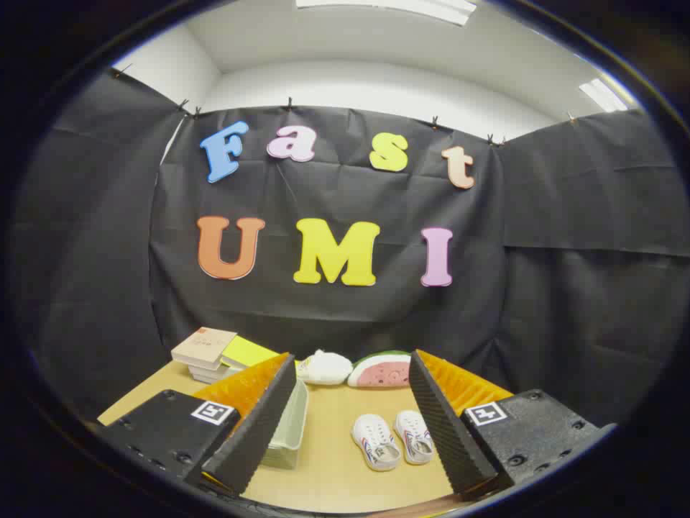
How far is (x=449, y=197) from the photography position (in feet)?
3.33

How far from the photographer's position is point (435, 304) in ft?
3.28

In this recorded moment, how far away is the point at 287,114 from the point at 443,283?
119.6cm

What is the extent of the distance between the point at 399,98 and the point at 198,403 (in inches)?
58.05

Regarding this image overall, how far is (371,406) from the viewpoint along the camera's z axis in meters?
0.55

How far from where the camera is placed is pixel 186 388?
48.8 centimetres

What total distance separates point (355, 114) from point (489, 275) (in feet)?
3.83

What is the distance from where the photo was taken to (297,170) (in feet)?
3.02

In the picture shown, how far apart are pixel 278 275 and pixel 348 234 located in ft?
1.16

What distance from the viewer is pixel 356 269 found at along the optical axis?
969mm

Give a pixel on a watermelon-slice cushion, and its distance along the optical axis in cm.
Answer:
(382,372), 67.7 cm

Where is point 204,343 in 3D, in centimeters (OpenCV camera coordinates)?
(-48.2, 32.2, 62.8)

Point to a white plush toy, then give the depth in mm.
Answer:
[325, 367], 678 mm

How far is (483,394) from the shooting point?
3.06 inches

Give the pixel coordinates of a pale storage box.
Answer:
(290, 426)

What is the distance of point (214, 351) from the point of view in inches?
23.46

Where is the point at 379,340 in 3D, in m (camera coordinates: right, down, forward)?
(0.152, 0.424, 0.984)

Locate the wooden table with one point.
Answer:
[334,475]

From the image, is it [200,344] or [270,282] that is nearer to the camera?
[200,344]
